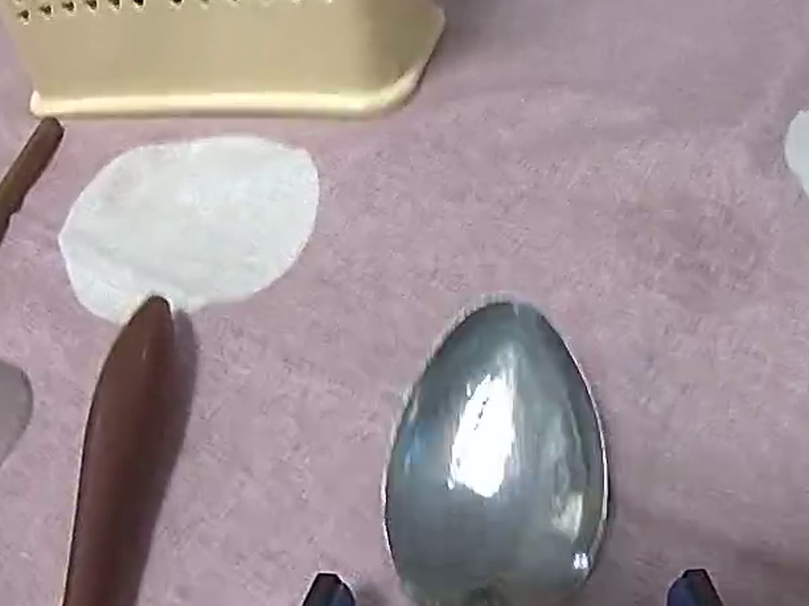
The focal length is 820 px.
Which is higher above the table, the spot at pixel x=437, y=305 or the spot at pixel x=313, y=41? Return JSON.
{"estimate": "spot at pixel x=313, y=41"}
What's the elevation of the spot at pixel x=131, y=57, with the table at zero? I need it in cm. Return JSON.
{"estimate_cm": 1.9}
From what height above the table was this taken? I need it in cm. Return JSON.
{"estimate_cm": 12.5}
